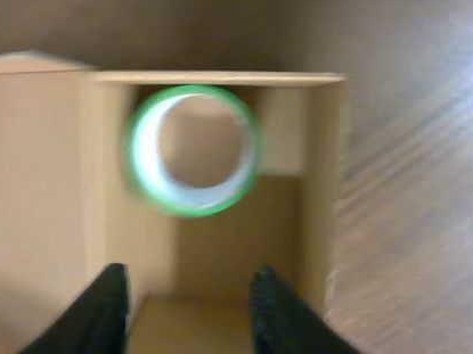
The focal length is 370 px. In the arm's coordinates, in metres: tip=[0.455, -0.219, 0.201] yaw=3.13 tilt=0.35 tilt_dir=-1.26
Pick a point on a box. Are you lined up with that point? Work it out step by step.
Box: pixel (23, 210)
Spot straight below the gripper: (223, 160)
Gap right in the picture ≈ -0.130 m
Gap up in the picture ≈ -0.027 m
Picture right, in the arm's axes = (cos(yaw), sin(yaw)) = (cos(3.13), sin(3.13)) = (-1.000, 0.012)
Picture up, in the arm's axes = (-sin(yaw), cos(yaw)) = (-0.012, -1.000)
Move = gap right * picture right + gap up * picture up = -0.130 * (-1.000, 0.012) + (-0.027) * (-0.012, -1.000) = (0.130, 0.025) m
Target = tip + move = (0.455, -0.219) + (0.130, 0.025) = (0.585, -0.194) m
Length of the move = sqrt(0.130^2 + 0.025^2) = 0.132 m
Lined up (within 0.02 m)? 0.132 >= 0.02, so no
